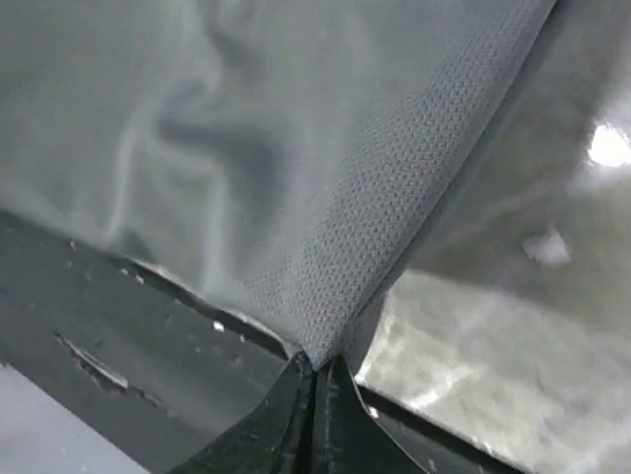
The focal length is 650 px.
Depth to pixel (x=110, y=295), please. 0.315 m
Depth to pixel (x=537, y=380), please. 0.180 m
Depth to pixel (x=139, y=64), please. 0.220 m
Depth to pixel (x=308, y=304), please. 0.145 m
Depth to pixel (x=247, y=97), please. 0.196 m
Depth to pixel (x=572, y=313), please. 0.168 m
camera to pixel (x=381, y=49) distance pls 0.167 m
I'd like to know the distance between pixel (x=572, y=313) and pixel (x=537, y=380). 0.025 m
